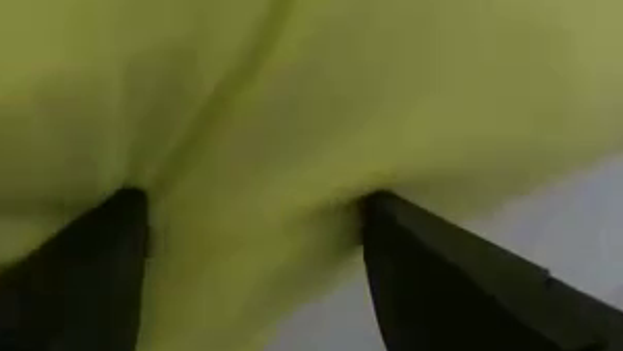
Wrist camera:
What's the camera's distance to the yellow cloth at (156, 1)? 4.3 inches.
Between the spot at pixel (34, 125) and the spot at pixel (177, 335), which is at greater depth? The spot at pixel (177, 335).
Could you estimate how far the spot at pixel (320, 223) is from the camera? 4.9 inches.
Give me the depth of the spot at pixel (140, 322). 4.5 inches.
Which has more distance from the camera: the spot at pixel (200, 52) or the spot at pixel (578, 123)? The spot at pixel (578, 123).
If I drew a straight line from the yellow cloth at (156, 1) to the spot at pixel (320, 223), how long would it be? 1.9 inches.
